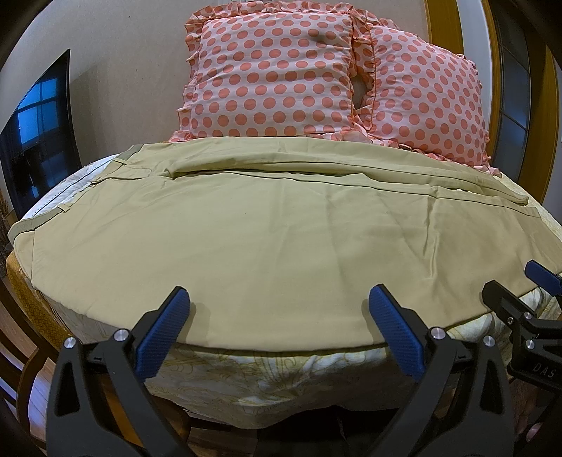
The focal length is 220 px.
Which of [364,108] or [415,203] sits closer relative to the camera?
[415,203]

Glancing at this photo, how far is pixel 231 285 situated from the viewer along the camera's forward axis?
0.12 metres

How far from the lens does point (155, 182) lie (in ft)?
0.83

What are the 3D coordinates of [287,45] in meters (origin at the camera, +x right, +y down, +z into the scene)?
(0.018, -0.456, 0.386)

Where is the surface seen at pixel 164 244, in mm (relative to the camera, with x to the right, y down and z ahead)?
(-92, 11, 154)

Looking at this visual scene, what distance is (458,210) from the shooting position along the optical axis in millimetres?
201

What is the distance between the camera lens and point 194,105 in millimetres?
448

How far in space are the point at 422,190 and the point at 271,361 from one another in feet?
0.87

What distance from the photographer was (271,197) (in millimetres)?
213

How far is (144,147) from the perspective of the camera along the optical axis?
0.42 metres

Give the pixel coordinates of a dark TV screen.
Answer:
(38,133)

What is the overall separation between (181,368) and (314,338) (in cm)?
7.5

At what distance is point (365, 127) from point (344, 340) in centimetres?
54.9

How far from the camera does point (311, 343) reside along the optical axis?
93 mm

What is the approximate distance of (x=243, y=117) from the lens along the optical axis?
0.45 meters

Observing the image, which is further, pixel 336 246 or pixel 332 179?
pixel 332 179

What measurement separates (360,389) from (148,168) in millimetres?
394
